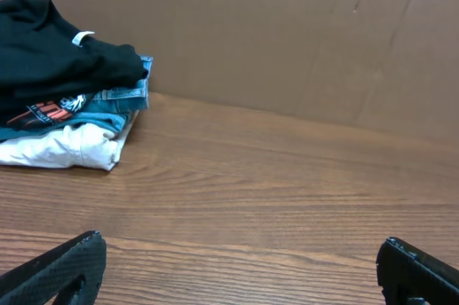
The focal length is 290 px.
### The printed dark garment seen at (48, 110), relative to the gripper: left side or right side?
Left

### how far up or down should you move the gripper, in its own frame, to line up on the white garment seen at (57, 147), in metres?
0.070 meters down

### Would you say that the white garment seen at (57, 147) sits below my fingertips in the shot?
No

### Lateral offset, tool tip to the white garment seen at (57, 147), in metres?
0.208 meters left

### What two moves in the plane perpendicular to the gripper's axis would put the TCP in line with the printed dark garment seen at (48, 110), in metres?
0.222 meters left, 0.035 meters down

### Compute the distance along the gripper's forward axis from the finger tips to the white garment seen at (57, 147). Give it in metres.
0.215 meters

